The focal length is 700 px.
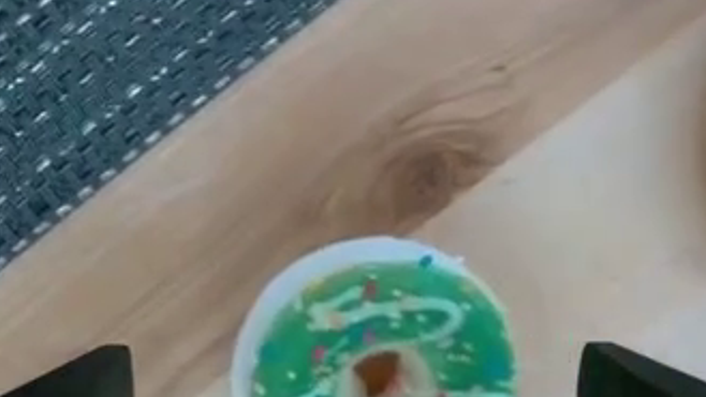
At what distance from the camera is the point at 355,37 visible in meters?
0.119

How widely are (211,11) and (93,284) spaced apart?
0.052 metres

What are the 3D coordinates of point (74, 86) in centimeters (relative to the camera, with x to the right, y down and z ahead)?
(-4.7, -1.9, 11.5)

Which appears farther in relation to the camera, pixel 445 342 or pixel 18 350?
pixel 18 350

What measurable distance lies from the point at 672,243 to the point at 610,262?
0.039 feet

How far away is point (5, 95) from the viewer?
0.114 m

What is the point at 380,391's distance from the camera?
0.101 metres

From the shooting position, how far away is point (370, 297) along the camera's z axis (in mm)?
97

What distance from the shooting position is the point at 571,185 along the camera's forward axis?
127mm

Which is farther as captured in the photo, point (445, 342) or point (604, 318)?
point (604, 318)

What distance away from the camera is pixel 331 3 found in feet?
0.387

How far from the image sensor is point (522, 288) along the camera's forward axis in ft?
0.423

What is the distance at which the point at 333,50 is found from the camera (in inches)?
4.69

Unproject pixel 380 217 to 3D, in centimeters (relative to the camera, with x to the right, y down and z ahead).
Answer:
(0.5, 0.4, 12.4)

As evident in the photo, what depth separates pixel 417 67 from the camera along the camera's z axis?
0.397 ft

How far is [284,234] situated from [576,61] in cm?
5.8

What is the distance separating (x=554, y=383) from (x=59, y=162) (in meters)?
0.099

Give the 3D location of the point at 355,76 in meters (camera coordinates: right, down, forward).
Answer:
(0.000, -0.020, 0.120)

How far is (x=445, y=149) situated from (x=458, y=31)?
0.020 metres

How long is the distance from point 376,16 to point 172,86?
0.118 feet
